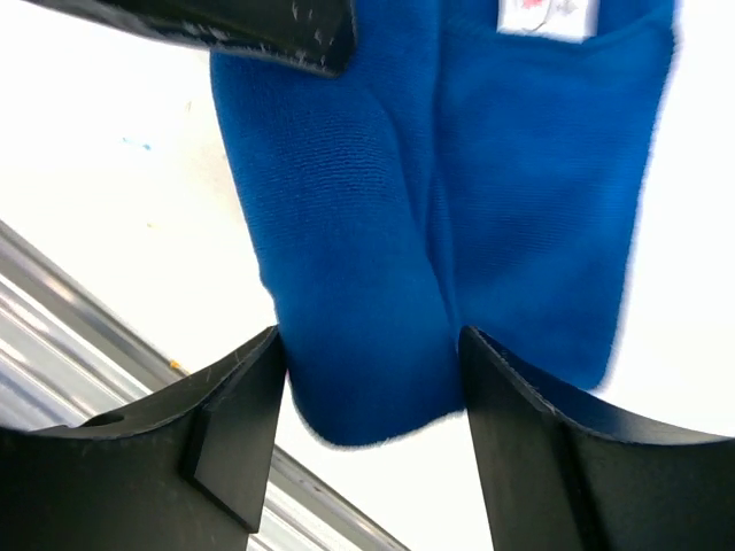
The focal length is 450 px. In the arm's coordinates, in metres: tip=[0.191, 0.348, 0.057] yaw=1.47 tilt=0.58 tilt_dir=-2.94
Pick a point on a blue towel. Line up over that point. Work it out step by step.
Blue towel: at (438, 189)
Going straight down, the gripper lands at: (372, 337)
Error right in the image ≈ 0.018 m
Error up in the image ≈ 0.045 m
Image right, in the arm's axes = (cos(yaw), sin(yaw)) = (cos(1.47), sin(1.47)) = (0.101, 0.995)
Image up, in the arm's axes = (-sin(yaw), cos(yaw)) = (-0.995, 0.101)
Move = error right · image right + error up · image up = 0.018 · (0.101, 0.995) + 0.045 · (-0.995, 0.101) = (-0.043, 0.022) m
Goal = tip + move = (0.191, 0.348) + (-0.043, 0.022) = (0.148, 0.370) m
Length of the move = √((-0.043)² + 0.022²) = 0.048 m
Lined up before the move (within 0.02 m)? 0.048 ≥ 0.02, so no
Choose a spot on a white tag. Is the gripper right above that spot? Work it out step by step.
White tag: at (563, 20)
Going straight down, the gripper lands at: (372, 337)
Error right in the image ≈ 0.053 m
Error up in the image ≈ 0.096 m
Image right, in the arm's axes = (cos(yaw), sin(yaw)) = (cos(1.47), sin(1.47)) = (0.101, 0.995)
Image up, in the arm's axes = (-sin(yaw), cos(yaw)) = (-0.995, 0.101)
Move = error right · image right + error up · image up = 0.053 · (0.101, 0.995) + 0.096 · (-0.995, 0.101) = (-0.090, 0.062) m
Goal = tip + move = (0.191, 0.348) + (-0.090, 0.062) = (0.101, 0.410) m
Length of the move = √((-0.090)² + 0.062²) = 0.109 m
Lined up (within 0.02 m)? 0.109 ≥ 0.02, so no
